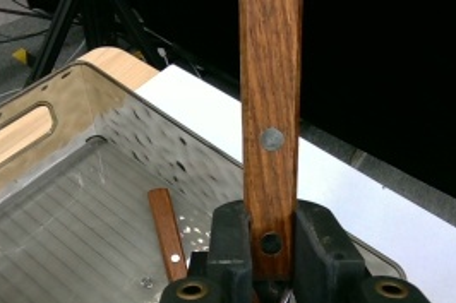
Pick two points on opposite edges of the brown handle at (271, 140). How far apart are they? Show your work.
Physical size: about 1.2 cm
Opposite edges: (244, 140), (297, 140)
Apparent size = 297 - 244 = 53 px
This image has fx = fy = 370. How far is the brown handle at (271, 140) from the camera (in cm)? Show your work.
Depth = focal length * physical size / apparent size = 370 * 1.2 / 53 = 8.4 cm
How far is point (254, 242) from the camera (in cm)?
9.1
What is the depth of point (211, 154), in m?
0.25
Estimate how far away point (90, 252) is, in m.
0.27
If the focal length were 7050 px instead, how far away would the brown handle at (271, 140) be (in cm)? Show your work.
Depth = focal length * physical size / apparent size = 7050 * 1.2 / 53 = 159.6 cm
